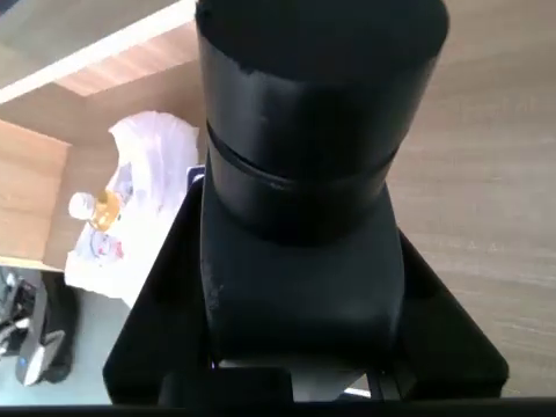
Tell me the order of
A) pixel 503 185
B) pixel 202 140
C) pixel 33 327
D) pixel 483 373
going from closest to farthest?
pixel 483 373, pixel 503 185, pixel 202 140, pixel 33 327

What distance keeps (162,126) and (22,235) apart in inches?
23.30

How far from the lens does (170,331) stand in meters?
0.076

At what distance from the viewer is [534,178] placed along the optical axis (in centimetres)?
39.4

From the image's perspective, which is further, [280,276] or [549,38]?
[549,38]

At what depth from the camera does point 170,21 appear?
0.353 meters

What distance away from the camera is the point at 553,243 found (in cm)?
37.6

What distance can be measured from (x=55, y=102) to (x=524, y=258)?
1036 millimetres

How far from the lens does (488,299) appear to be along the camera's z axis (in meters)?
0.393

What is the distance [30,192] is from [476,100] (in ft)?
3.216

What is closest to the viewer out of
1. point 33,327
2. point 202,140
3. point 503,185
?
point 503,185

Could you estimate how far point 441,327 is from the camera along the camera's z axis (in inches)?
3.15

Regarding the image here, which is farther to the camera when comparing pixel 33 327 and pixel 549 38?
pixel 33 327

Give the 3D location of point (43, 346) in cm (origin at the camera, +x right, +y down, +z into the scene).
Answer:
(-124.4, 73.6, 188.1)

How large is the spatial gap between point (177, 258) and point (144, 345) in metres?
0.024

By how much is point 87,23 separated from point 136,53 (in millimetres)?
314

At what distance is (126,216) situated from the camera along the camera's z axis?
54.0cm

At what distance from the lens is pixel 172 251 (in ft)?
0.305

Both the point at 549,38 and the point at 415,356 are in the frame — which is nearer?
the point at 415,356

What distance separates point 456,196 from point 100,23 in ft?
1.464

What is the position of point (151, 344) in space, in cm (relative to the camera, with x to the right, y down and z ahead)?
(-2.5, 2.7, 7.3)

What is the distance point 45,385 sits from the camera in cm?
211.0

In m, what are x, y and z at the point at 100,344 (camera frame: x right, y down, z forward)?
(-0.940, 0.720, 1.907)
